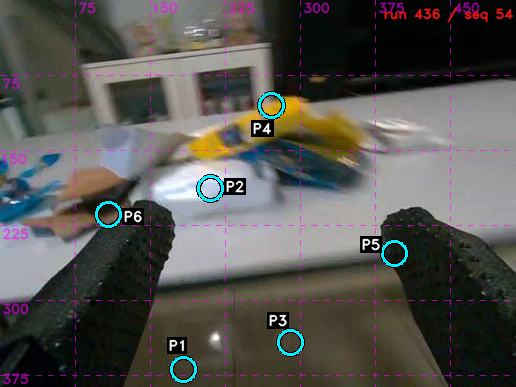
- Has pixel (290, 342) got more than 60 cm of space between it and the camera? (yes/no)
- yes
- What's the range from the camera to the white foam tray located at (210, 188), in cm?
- 33.6 cm
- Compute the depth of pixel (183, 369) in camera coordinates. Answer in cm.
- 84.9 cm
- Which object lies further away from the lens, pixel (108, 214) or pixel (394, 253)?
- pixel (108, 214)
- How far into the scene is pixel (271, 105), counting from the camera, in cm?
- 33.0 cm
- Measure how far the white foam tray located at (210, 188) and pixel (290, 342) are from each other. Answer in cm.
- 65.4 cm
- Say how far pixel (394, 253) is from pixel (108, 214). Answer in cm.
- 31.8 cm
